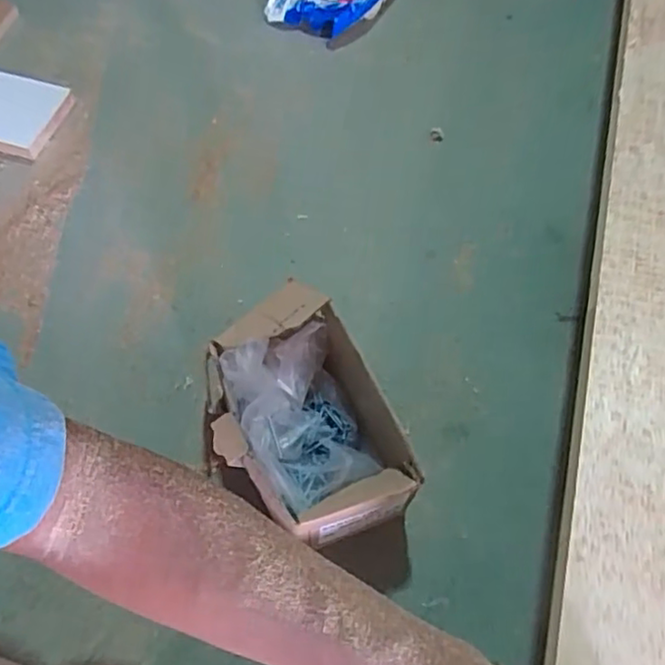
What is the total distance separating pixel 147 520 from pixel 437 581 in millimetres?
280

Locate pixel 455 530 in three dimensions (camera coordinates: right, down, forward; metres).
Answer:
(0.095, 0.161, 0.514)

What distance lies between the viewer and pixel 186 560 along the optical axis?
0.297 metres

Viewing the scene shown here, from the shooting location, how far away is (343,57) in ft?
2.853

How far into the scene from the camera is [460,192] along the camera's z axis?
72.2 centimetres

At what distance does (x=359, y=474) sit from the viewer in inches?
18.83

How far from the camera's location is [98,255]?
0.661 m

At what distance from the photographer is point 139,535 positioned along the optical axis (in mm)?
296

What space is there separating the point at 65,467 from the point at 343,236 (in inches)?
17.04

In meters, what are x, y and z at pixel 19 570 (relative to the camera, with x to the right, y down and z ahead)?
(-0.251, 0.190, 0.470)

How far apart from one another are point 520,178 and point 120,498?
581mm

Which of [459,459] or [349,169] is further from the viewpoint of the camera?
[349,169]

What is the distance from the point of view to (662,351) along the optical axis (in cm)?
46.7

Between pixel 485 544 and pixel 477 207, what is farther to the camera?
pixel 477 207

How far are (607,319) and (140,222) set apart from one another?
1.550 feet

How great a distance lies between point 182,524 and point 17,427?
0.092 m

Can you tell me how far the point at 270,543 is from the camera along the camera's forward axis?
31.2 cm

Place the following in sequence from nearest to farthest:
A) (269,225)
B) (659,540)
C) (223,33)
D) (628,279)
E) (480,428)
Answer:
(659,540), (628,279), (480,428), (269,225), (223,33)

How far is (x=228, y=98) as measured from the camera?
816 mm

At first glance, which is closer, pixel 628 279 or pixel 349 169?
pixel 628 279

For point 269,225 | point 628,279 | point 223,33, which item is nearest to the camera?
point 628,279

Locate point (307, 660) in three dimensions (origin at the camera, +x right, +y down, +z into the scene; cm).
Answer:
(-1.3, 15.9, 29.5)

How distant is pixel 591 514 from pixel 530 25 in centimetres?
75.6
